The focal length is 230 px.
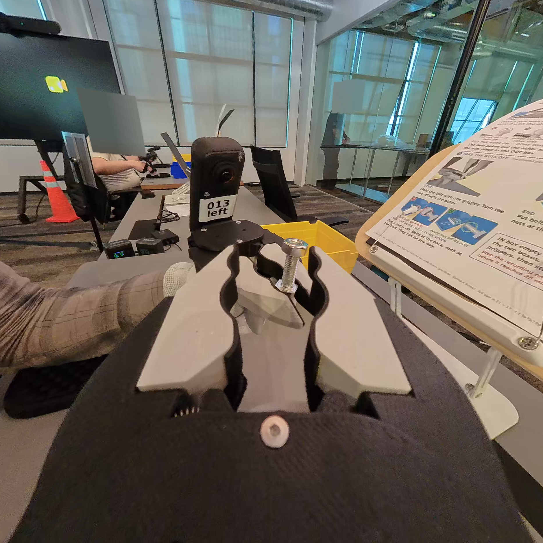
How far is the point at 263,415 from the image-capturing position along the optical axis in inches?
2.07

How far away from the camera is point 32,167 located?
3.914m

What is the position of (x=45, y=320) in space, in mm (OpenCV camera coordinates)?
(-309, 67, 322)

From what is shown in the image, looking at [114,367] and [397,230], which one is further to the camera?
[397,230]

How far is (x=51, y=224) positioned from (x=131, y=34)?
10.609 feet

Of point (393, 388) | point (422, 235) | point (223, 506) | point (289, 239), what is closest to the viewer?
point (223, 506)

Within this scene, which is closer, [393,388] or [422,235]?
[393,388]

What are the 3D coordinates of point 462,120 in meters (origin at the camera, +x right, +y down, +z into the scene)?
(3.027, -2.397, 3.654)

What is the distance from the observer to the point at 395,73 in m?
4.696

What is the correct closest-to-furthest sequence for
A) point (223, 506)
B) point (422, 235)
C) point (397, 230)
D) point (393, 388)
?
point (223, 506)
point (393, 388)
point (422, 235)
point (397, 230)

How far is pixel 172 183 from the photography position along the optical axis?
1.750 metres

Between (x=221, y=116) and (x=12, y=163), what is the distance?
13.635 feet

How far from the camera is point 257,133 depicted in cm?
488.0

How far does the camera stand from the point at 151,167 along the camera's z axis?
6.844 ft

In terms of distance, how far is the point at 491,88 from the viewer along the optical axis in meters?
3.521

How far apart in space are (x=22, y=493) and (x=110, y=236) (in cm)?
291.7

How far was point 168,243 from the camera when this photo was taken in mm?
903

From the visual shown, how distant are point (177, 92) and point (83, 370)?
528.1 centimetres

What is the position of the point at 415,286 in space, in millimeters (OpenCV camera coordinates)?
(183, 19, 293)

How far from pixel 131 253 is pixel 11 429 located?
1.928ft

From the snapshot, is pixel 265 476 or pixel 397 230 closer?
pixel 265 476

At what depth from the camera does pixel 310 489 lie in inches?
1.65

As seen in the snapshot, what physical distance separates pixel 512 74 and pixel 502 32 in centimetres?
56.1
